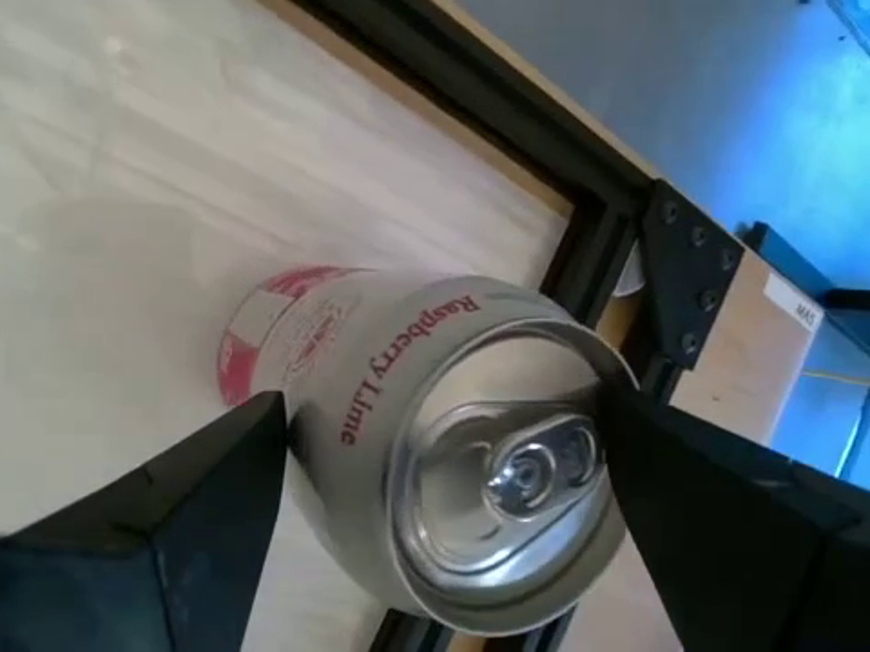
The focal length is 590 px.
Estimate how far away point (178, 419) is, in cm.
19.0
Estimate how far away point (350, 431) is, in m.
0.09
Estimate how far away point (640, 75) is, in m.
0.81
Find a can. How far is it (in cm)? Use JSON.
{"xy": [439, 372], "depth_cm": 8.8}
